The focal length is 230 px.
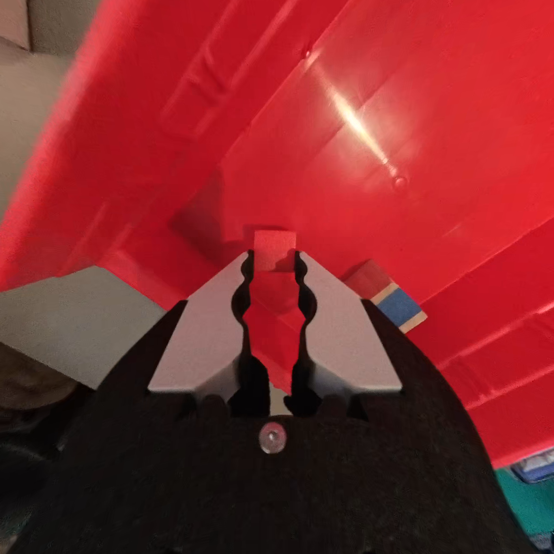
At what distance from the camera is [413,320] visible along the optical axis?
0.152 m

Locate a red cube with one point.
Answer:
(274, 250)

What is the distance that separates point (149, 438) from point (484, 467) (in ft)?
0.232

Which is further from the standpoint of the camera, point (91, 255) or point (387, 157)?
point (387, 157)

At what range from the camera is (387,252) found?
0.174m

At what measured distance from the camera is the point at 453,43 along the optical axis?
12.2 centimetres

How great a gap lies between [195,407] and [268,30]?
12.6cm

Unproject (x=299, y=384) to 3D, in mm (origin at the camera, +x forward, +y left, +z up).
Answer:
(166, -16, -77)

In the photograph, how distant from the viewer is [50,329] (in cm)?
20.6

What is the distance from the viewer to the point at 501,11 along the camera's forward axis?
117 millimetres

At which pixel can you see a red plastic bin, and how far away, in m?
(374, 125), 0.139 m

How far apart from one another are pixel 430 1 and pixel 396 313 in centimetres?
16.4

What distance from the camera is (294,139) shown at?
14.2 cm

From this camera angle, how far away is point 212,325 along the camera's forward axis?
8.3 centimetres

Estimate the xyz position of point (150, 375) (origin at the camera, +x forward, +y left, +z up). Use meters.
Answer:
(0.066, 0.036, -0.028)

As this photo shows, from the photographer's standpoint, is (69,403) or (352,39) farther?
(69,403)

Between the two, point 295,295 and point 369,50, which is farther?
point 295,295

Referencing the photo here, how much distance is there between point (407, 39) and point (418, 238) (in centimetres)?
11.3

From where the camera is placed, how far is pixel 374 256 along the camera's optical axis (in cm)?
17.5
